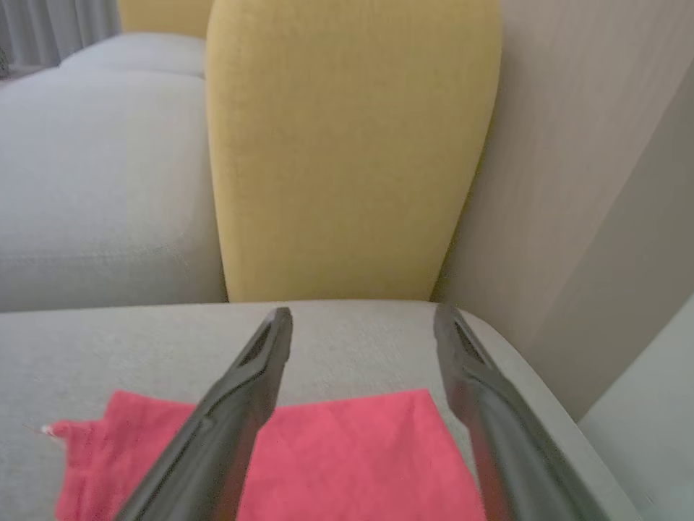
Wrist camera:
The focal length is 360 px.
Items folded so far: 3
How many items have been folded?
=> 3 items
Of the two, the point at (272,276) and the point at (194,31), which is closest to the camera?
=> the point at (272,276)
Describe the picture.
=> Gripper fingers reach over a pinkish-red cloth lying on a light grey sofa seat, with yellow cushions behind it and a pale wall on the right.
Of the point at (414,187) and the point at (416,75), which sits deeper in the scene?
=> The point at (414,187), it's more distant.
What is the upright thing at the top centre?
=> It is a yellow padded back cushion.
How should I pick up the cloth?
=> Pinch a raised fold and lift gently.
